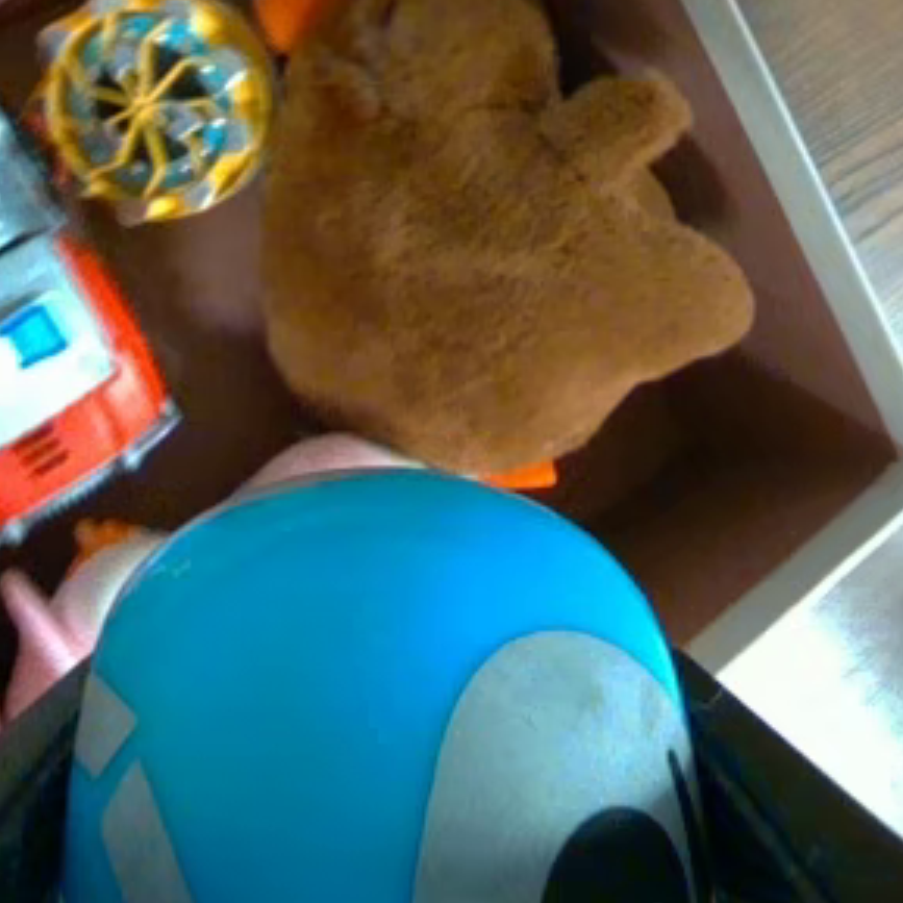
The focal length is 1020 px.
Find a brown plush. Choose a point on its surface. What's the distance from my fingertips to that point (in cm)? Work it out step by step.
Where the fingertips would meet: pixel (385, 705), depth ≈ 9.5 cm
Brown plush: pixel (498, 285), depth ≈ 20.3 cm
Forward = object depth − fingertip depth = 20.3 − 9.5 = 10.8 cm
Right of the fingertips ≈ 2.1 cm
Down from the fingertips ≈ -4.6 cm
Distance = √(forward² + right² + down²) = √(10.8² + 2.1² + (-4.6)²) = 11.9 cm
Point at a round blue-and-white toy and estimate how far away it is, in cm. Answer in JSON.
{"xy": [379, 713], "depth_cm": 6.9}
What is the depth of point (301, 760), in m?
0.067
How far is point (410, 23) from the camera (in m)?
0.211
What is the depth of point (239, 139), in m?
0.226
